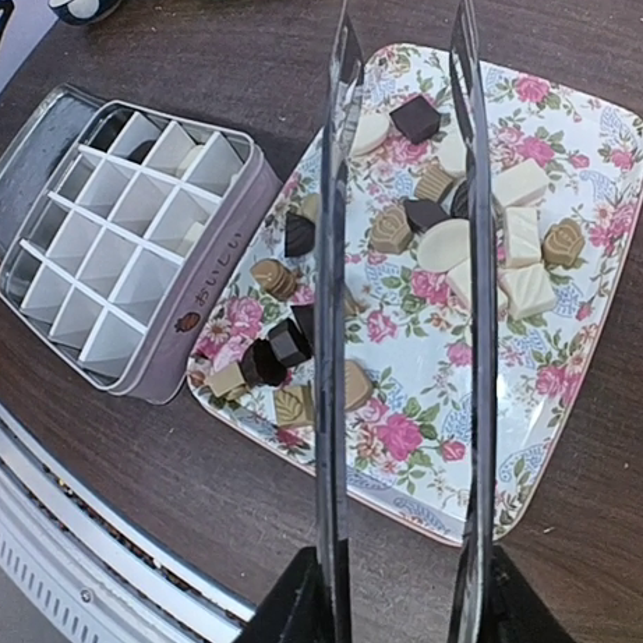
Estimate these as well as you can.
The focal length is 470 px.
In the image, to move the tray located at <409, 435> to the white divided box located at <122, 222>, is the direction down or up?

Up

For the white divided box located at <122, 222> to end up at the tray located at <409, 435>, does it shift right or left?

Right

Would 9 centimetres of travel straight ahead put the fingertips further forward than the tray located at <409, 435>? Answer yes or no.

No

